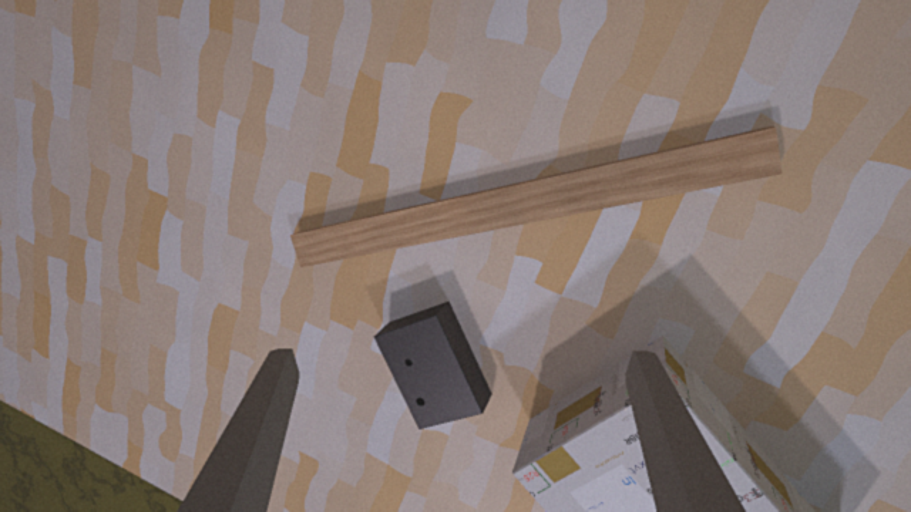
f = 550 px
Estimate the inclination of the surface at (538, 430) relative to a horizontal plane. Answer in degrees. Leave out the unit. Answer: 90
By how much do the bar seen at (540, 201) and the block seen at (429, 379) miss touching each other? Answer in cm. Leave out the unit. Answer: 3.8
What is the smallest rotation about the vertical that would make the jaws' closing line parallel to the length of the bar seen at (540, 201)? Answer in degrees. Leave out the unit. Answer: 15
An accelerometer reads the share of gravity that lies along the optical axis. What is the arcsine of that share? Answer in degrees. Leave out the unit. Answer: 66
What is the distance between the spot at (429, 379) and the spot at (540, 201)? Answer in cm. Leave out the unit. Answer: 12.0
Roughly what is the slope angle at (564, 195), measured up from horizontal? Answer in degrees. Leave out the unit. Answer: 0
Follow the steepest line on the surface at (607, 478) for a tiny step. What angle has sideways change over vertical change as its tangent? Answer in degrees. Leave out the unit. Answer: 90
